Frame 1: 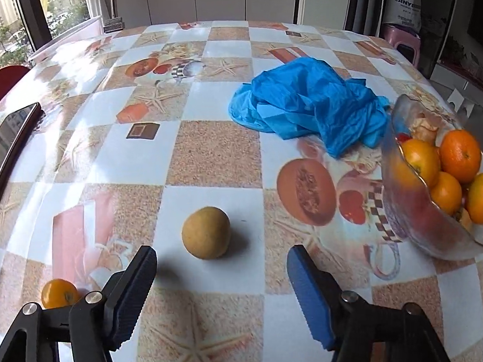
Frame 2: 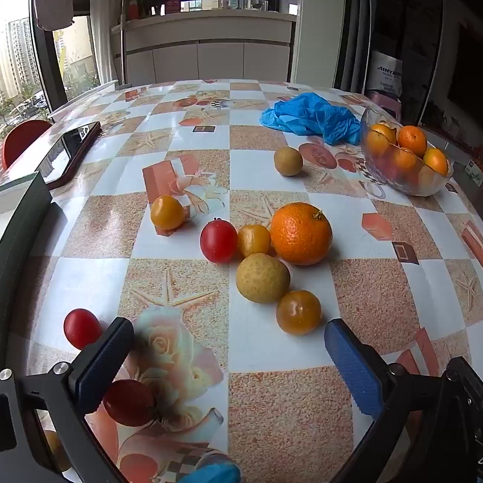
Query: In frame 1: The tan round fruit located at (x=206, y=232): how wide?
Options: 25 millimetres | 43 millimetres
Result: 25 millimetres
